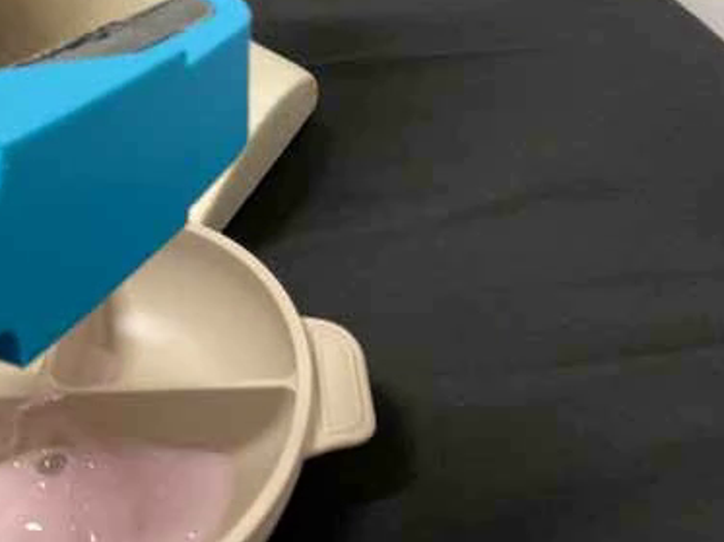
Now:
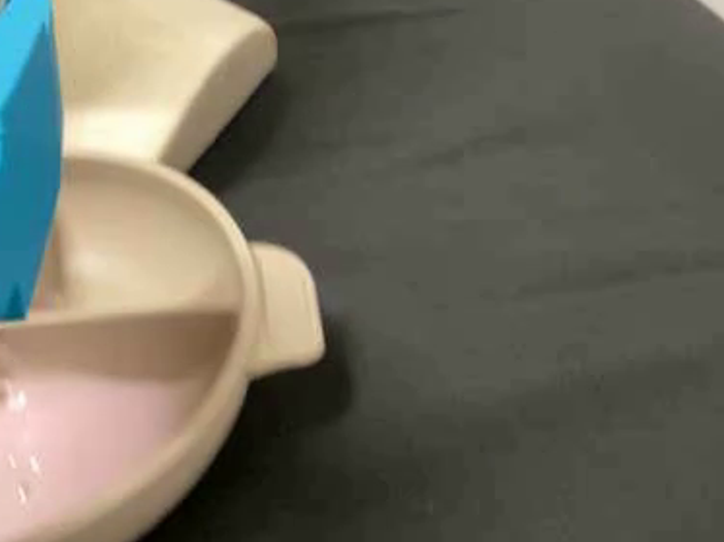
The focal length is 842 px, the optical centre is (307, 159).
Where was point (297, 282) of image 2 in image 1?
[349, 358]
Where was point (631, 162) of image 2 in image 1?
[673, 225]
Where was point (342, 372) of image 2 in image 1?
[392, 444]
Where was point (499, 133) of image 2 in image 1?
[540, 189]
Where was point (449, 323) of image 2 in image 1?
[493, 393]
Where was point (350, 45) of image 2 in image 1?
[388, 89]
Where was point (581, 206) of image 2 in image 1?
[623, 272]
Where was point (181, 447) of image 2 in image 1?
[244, 538]
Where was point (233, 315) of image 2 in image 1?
[288, 393]
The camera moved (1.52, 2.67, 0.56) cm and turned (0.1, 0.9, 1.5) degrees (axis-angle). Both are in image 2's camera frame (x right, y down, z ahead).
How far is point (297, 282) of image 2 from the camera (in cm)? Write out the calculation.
Match in image 1: (349, 358)
Lens distortion: small
Corrected for the turn = (349, 358) rotated by (-0.1, -0.9, -1.5) degrees = (341, 358)
Disparity in y = 358 - 282 = 76 px
Pixels from centre = 358 - 159 = 199 px
Depth = (focal length · move down - pixels from centre · move ahead) / disparity = (842 · 2.67 - 199 · 0.56) / 76 = (2248.14 - 111.44) / 76 = 2136.7 / 76 = 28.1 cm
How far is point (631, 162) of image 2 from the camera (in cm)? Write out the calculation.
Match in image 1: (673, 225)
Lens distortion: small
Corrected for the turn = (673, 225) rotated by (-0.1, -0.9, -1.5) degrees = (659, 217)
Disparity in y = 217 - 162 = 55 px
Pixels from centre = 217 - 159 = 58 px
Depth = (focal length · move down - pixels from centre · move ahead) / disparity = (842 · 2.67 - 58 · 0.56) / 55 = (2248.14 - 32.48) / 55 = 2215.66 / 55 = 40.3 cm
